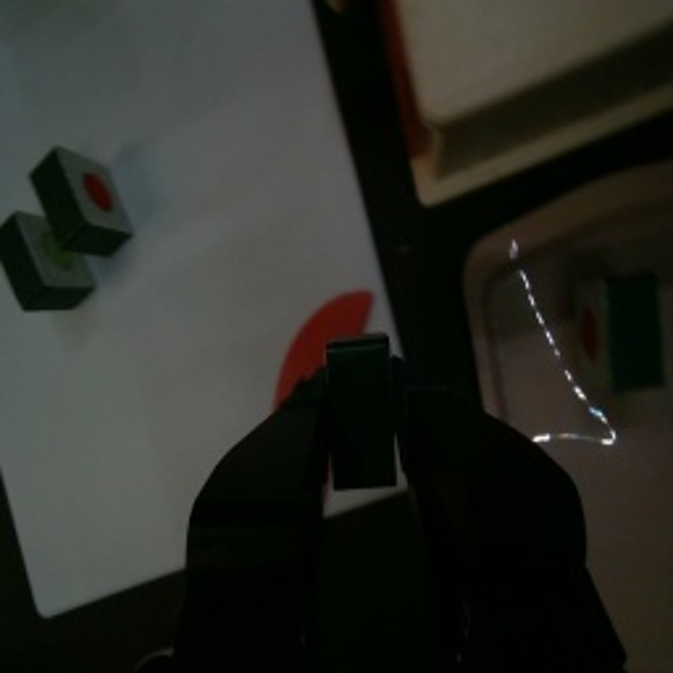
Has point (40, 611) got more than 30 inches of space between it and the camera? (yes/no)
no
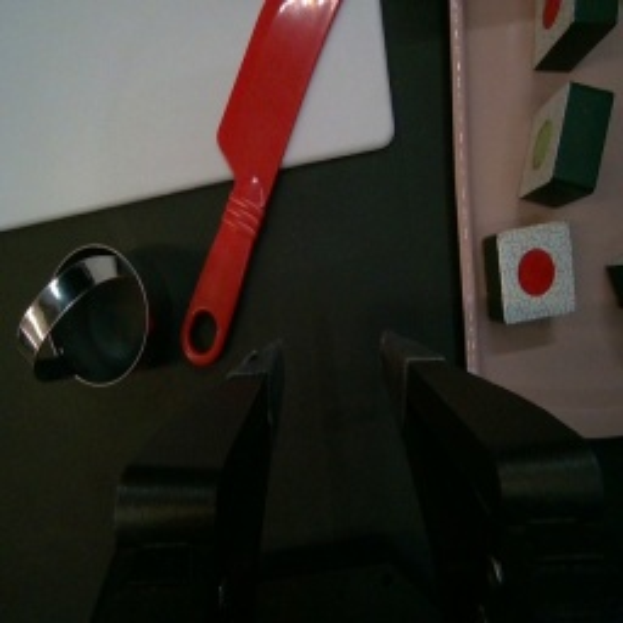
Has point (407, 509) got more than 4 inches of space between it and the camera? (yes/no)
yes
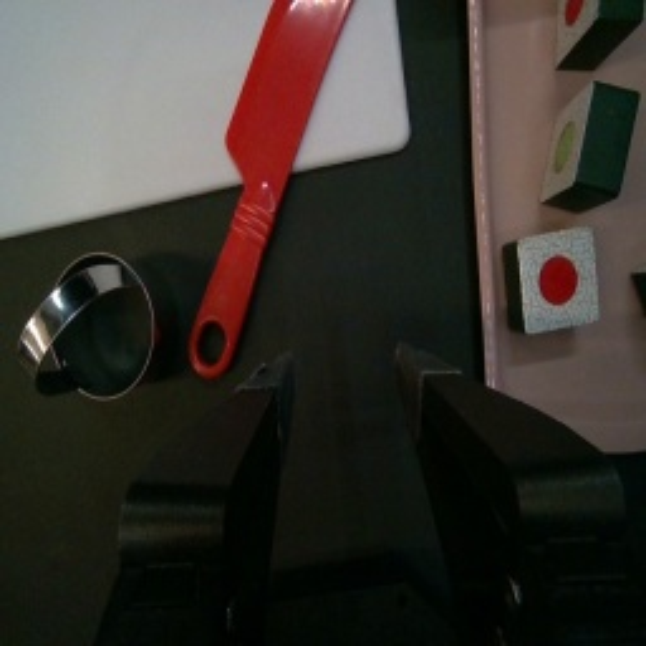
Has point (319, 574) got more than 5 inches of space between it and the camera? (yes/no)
yes
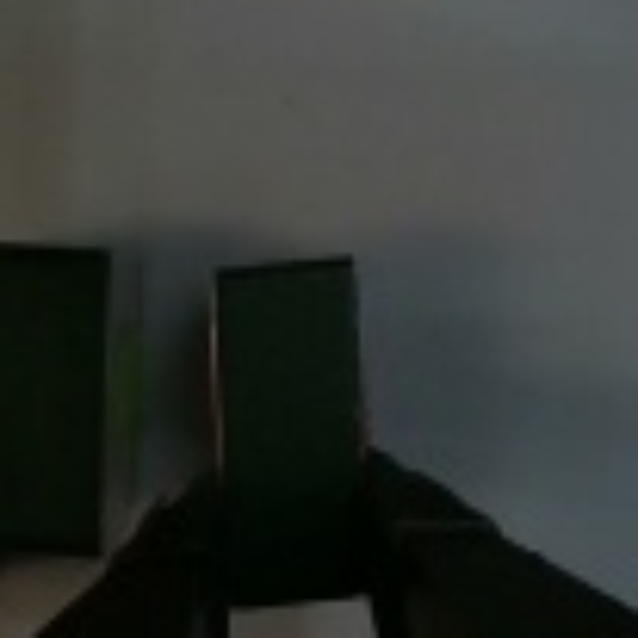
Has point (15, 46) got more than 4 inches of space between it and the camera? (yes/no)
yes
